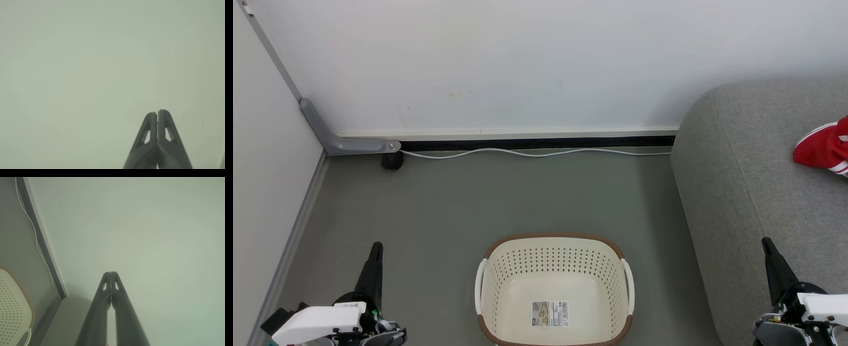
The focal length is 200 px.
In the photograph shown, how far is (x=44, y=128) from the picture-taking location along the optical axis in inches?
35.41

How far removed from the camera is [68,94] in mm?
818

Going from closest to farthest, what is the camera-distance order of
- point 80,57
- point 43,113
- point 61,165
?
point 80,57
point 43,113
point 61,165

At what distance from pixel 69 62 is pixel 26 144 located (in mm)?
460

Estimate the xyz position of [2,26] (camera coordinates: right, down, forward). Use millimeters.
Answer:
(-346, -181, 714)

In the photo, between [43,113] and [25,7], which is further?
[43,113]

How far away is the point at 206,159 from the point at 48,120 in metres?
0.795

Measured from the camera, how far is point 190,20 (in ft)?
2.144

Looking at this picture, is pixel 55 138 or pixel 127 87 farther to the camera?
pixel 55 138

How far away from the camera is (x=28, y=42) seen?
0.733 m

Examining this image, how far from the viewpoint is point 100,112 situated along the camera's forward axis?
850 millimetres

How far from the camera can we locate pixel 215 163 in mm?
964

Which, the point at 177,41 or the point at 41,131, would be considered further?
the point at 41,131

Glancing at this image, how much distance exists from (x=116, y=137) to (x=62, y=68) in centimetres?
38.2

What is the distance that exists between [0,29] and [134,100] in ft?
1.664

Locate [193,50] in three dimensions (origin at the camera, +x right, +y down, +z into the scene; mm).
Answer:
(297, -131, 699)

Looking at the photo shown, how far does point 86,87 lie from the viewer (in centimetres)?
79.8

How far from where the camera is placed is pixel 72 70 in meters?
0.771

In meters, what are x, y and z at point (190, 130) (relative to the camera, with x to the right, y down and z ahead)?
(0.361, 0.215, 0.869)

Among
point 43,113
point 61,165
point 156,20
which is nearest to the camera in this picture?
point 156,20

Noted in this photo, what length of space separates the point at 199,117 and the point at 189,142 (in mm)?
151

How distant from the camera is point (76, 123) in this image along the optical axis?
0.882m

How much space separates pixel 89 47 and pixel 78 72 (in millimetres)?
105
